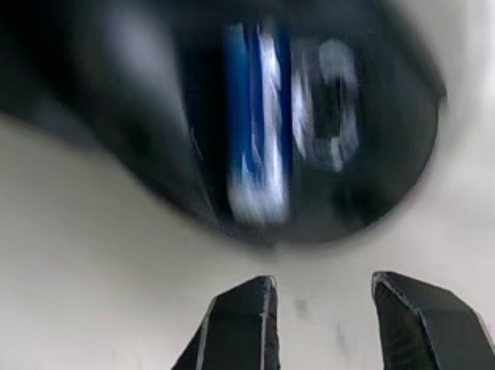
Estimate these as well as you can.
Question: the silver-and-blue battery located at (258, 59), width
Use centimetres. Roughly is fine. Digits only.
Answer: 1

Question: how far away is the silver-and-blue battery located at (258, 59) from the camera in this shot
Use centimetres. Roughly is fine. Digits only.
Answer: 11

